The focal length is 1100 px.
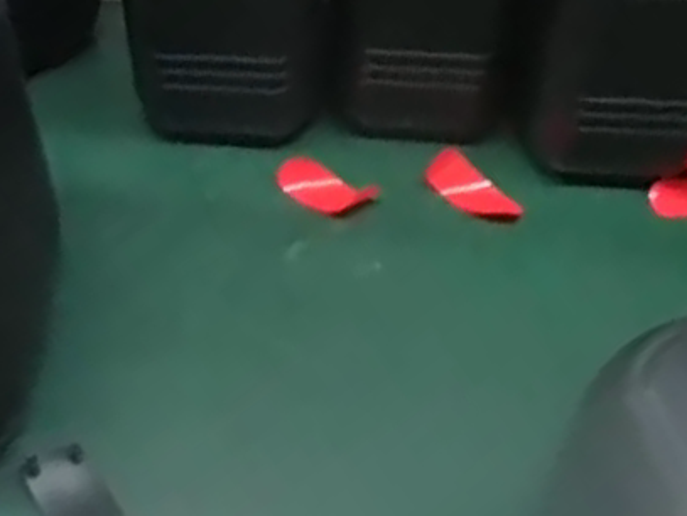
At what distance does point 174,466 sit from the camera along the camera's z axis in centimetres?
36.4

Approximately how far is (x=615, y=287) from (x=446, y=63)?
0.359ft

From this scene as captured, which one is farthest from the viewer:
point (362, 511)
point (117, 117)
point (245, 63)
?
point (117, 117)

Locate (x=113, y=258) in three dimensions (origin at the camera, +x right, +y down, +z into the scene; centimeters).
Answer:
(-8.5, 0.0, 40.9)

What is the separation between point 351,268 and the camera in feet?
1.375

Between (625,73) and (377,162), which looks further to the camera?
(377,162)

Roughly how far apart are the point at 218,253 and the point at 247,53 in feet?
0.252

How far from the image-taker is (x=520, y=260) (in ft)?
1.416

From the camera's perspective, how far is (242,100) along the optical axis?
43.0 cm

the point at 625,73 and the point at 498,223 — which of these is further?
the point at 498,223

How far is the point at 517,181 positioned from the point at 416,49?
0.235 ft

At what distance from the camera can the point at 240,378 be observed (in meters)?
0.387

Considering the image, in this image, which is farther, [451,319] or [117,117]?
[117,117]

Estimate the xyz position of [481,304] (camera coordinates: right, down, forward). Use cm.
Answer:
(5.3, 1.7, 41.9)

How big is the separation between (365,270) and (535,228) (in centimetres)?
7.3

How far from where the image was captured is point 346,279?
16.40 inches

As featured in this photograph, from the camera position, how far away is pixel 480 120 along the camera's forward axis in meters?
0.450

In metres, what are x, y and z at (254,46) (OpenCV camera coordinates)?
(-0.033, -0.079, 0.405)

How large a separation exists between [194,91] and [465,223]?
11.9 centimetres

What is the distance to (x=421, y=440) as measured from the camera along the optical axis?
385 mm

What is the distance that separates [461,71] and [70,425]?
198 millimetres

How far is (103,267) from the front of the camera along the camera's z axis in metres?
0.406

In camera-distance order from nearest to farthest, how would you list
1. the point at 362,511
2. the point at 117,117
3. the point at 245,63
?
1. the point at 362,511
2. the point at 245,63
3. the point at 117,117
